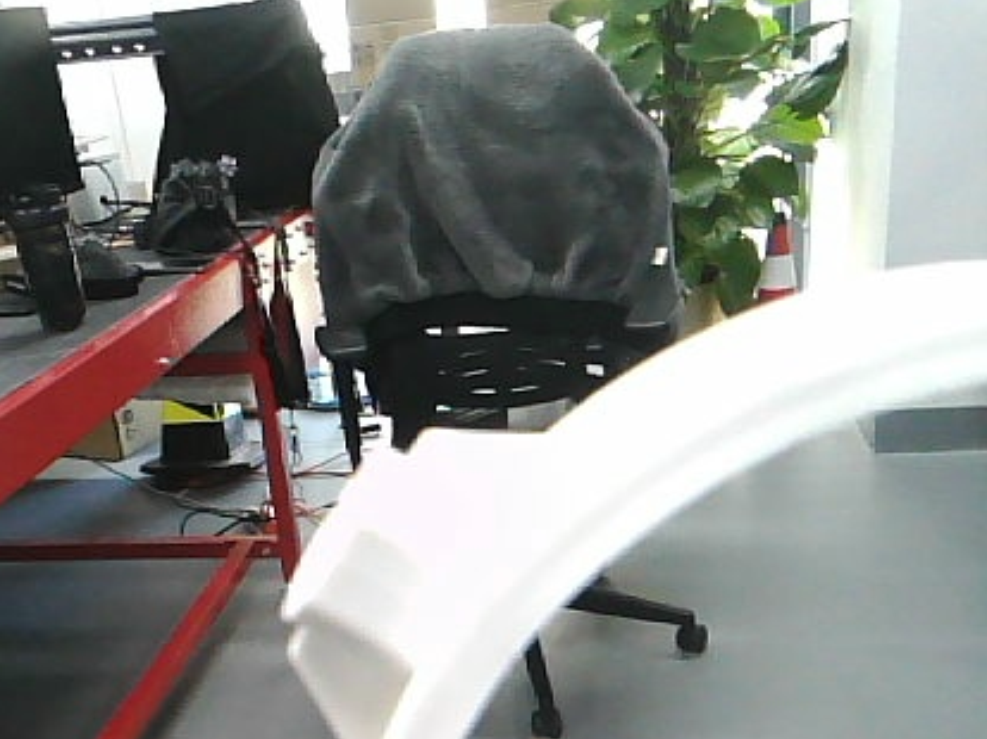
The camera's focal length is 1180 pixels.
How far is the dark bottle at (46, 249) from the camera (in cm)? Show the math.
Real size ≈ 20.2 cm
Endpoints: (29, 189), (69, 329)
Size in the image = √((69 - 29)² + (329 - 189)²) = 146 px
Depth = focal length × real size / size in the image = 1180 × 20.2 / 146 = 163.3 cm
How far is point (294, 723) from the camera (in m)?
2.053
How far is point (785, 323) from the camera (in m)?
0.092
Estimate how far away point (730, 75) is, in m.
2.854
